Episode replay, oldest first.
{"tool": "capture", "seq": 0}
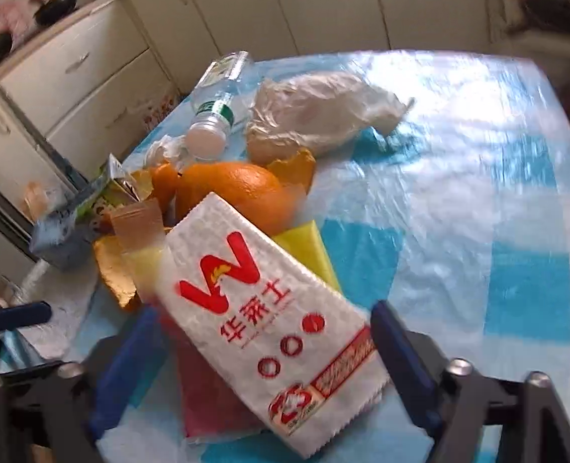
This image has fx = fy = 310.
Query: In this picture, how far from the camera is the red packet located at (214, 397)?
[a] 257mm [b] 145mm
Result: [b] 145mm
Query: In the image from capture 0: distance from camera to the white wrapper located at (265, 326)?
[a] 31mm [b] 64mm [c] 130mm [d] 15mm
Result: [c] 130mm
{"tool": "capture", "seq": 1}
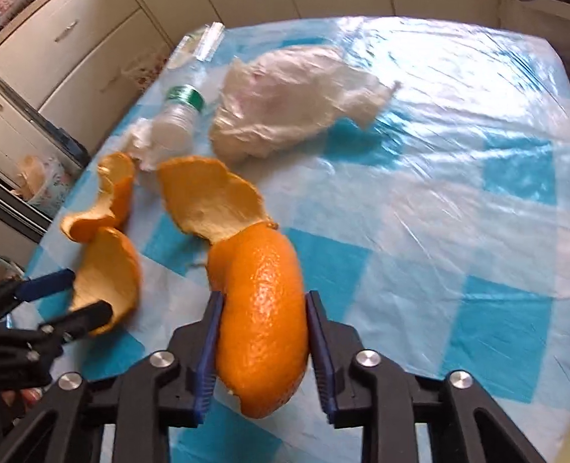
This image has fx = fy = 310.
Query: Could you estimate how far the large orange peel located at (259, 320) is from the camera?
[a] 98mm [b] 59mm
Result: [a] 98mm
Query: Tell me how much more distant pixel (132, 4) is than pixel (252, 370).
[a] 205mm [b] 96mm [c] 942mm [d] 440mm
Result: [c] 942mm
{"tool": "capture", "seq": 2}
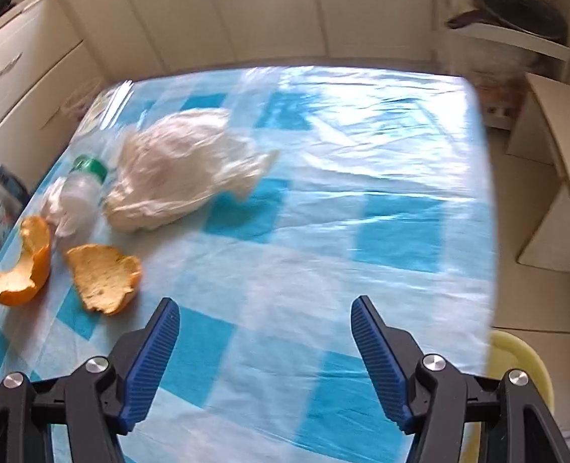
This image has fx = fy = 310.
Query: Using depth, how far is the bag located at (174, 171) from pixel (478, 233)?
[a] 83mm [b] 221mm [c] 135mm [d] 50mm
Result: [b] 221mm
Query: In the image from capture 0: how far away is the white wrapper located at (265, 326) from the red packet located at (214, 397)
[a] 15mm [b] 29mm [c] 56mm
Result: [c] 56mm
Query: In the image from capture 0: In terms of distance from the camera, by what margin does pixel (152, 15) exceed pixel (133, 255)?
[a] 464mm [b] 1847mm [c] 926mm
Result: [c] 926mm
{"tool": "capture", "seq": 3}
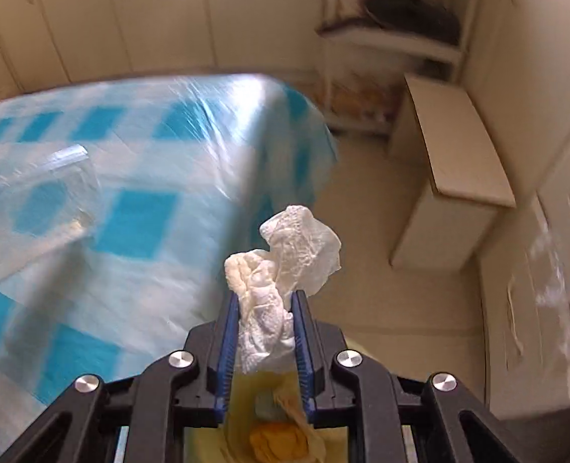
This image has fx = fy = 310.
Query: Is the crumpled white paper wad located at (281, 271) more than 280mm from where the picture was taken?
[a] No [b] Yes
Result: [a] No
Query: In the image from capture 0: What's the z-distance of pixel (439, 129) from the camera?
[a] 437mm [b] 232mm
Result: [b] 232mm
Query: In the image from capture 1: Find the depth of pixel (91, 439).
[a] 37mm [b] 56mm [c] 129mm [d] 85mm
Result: [b] 56mm
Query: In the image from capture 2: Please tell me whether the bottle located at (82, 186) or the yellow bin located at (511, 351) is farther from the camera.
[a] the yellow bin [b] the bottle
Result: [a] the yellow bin
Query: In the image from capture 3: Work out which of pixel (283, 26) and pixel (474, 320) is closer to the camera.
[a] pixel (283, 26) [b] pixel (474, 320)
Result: [b] pixel (474, 320)
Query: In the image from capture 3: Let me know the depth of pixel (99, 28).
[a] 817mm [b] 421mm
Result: [a] 817mm
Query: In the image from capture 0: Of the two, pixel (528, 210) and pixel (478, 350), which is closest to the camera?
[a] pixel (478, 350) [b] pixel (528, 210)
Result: [a] pixel (478, 350)
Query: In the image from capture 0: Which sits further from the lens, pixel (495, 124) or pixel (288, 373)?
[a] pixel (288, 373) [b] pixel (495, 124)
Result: [b] pixel (495, 124)
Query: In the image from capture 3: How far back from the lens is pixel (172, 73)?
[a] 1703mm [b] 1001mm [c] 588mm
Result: [b] 1001mm
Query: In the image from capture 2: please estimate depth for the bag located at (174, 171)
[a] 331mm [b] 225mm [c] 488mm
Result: [b] 225mm
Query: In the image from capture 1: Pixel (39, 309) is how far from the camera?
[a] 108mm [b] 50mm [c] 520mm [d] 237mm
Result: [d] 237mm
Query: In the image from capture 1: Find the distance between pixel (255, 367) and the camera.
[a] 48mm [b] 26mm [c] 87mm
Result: [c] 87mm
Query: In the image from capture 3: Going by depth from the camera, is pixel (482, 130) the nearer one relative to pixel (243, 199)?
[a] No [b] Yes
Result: [a] No
